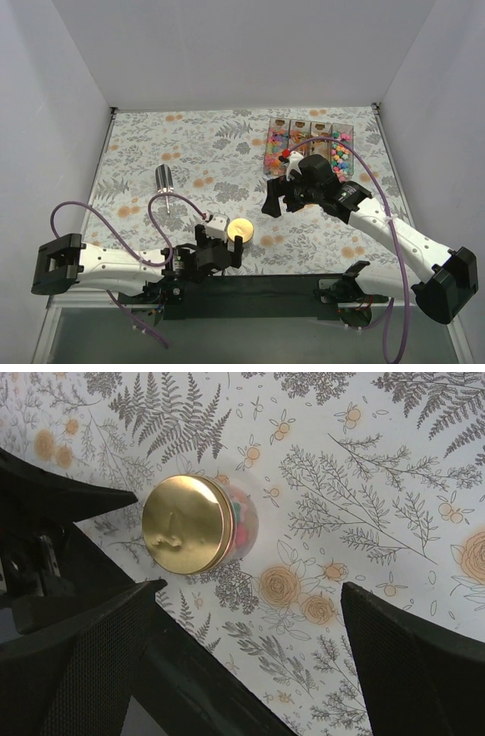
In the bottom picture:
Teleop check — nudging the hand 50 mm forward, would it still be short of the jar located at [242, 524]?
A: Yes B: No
A
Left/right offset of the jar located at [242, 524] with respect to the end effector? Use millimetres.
5 mm to the left
